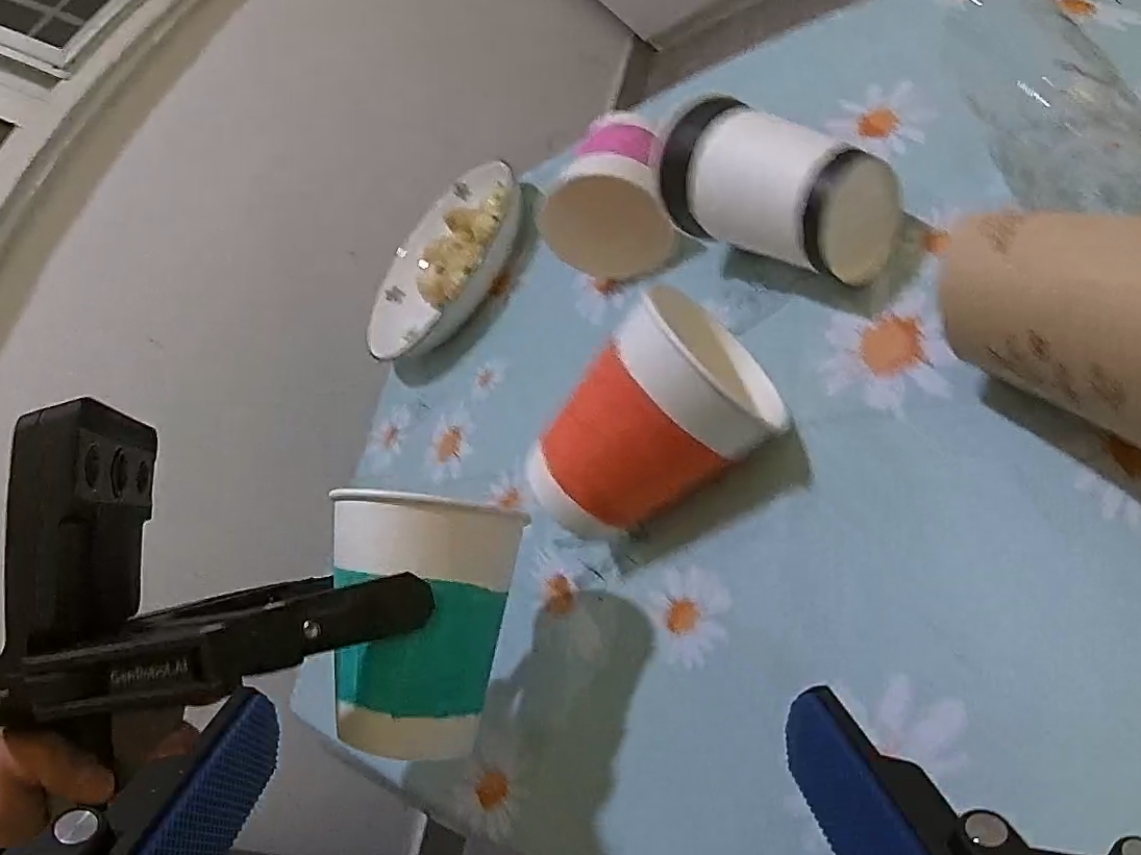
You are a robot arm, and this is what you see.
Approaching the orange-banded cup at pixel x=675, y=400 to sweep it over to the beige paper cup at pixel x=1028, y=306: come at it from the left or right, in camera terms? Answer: left
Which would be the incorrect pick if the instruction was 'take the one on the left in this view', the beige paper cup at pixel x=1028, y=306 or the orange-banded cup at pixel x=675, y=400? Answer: the beige paper cup
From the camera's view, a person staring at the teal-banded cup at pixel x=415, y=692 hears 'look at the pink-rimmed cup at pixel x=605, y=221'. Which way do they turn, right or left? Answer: right
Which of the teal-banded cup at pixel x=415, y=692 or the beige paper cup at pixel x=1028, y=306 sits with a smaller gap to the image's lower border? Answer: the teal-banded cup
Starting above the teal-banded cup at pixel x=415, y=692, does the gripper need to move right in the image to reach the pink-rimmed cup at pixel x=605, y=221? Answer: yes
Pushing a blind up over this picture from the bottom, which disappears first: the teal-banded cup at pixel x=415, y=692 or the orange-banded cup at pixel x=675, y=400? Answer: the teal-banded cup
